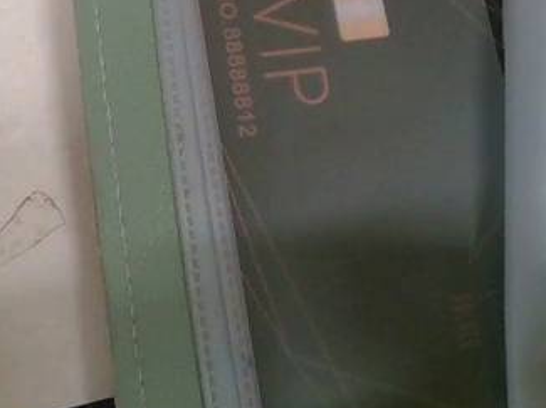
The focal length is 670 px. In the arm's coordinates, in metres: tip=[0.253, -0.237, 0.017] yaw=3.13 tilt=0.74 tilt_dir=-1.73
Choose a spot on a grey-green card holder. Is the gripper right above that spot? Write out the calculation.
Grey-green card holder: at (118, 205)
Spot straight below the gripper: (230, 346)
Offset right in the picture ≈ -0.016 m
Offset up in the picture ≈ 0.020 m
Picture right, in the arm's axes = (cos(yaw), sin(yaw)) = (cos(3.13), sin(3.13)) = (-1.000, 0.012)
Picture up, in the arm's axes = (-sin(yaw), cos(yaw)) = (-0.012, -1.000)
Move = offset right * picture right + offset up * picture up = -0.016 * (-1.000, 0.012) + 0.020 * (-0.012, -1.000) = (0.016, -0.020) m
Target = tip + move = (0.253, -0.237) + (0.016, -0.020) = (0.269, -0.257) m
Length of the move = sqrt(0.016^2 + (-0.020)^2) = 0.026 m
Lined up (within 0.02 m)? 0.026 >= 0.02, so no
